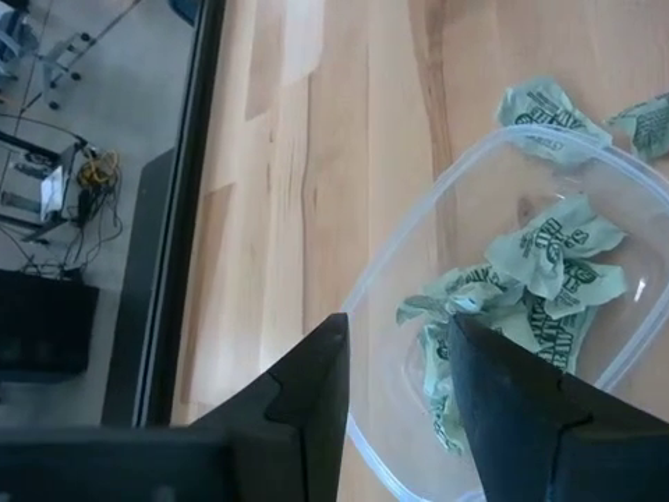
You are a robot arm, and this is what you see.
Before approaching the green-white packet near 666,120, the arm must first move eleven centimetres to the right and five centimetres up.
Relative to the camera, the green-white packet near 666,120 sits at a depth of eighteen centimetres.
